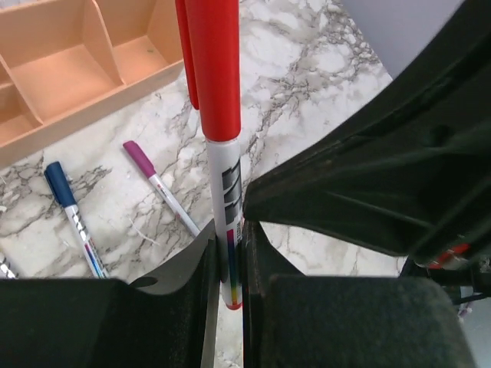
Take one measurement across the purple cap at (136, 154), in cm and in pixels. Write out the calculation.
Actual span ~ 4.1 cm
Edge pixels: (127, 141), (152, 174)
Apparent span = sqrt((152 - 127)**2 + (174 - 141)**2) = 41 px
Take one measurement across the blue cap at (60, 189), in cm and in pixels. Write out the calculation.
Actual span ~ 4.0 cm
Edge pixels: (49, 164), (68, 206)
Apparent span = sqrt((68 - 49)**2 + (206 - 164)**2) = 46 px
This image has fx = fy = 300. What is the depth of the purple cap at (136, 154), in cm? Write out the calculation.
Depth = focal length * actual span / apparent span = 300 * 4.1 / 41 = 30.0 cm
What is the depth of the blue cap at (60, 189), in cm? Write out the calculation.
Depth = focal length * actual span / apparent span = 300 * 4.0 / 46 = 26.1 cm
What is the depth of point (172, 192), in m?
0.32
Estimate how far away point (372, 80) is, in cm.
57.1
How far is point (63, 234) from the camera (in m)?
0.26
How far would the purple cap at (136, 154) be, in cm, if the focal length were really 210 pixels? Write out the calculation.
Depth = focal length * actual span / apparent span = 210 * 4.1 / 41 = 21.0 cm
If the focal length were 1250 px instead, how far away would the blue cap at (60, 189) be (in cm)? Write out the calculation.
Depth = focal length * actual span / apparent span = 1250 * 4.0 / 46 = 108.7 cm
